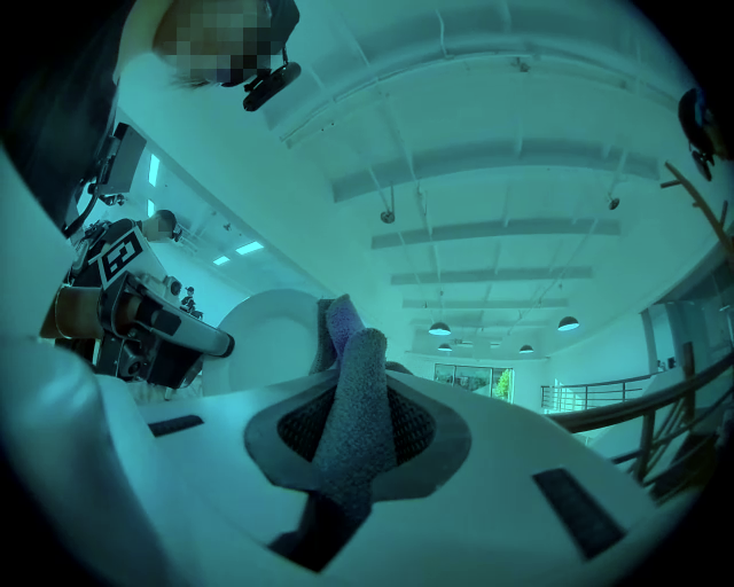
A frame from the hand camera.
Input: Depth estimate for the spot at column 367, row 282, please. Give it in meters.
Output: 4.09 m or so.
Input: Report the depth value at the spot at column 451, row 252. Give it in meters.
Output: Its depth is about 3.77 m.
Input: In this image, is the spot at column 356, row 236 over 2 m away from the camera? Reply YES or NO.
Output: YES
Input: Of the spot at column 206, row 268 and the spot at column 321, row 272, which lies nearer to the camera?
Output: That would be the spot at column 321, row 272.
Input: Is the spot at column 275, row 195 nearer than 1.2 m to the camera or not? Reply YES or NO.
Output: NO
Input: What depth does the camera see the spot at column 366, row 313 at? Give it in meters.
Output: Maybe 4.08 m.
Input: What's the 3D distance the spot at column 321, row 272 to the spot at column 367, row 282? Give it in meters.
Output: The distance is about 1.57 m.
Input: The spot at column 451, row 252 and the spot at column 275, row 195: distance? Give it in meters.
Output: It's about 3.69 m.
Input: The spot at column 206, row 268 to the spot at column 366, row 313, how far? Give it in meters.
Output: Around 5.83 m.
